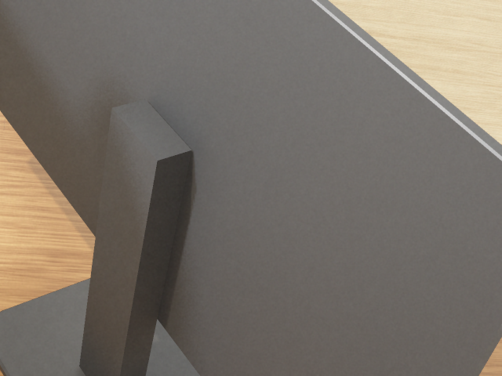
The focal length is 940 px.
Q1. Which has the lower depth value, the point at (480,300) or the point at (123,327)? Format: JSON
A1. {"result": "point at (480,300)"}

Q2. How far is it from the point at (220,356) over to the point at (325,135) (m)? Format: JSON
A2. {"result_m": 0.216}

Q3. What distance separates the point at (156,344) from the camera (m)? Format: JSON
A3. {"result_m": 0.803}

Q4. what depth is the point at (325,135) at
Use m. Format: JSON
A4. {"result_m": 0.472}

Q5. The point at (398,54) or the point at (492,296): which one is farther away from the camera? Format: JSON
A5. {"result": "point at (398,54)"}

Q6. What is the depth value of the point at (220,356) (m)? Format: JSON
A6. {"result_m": 0.627}

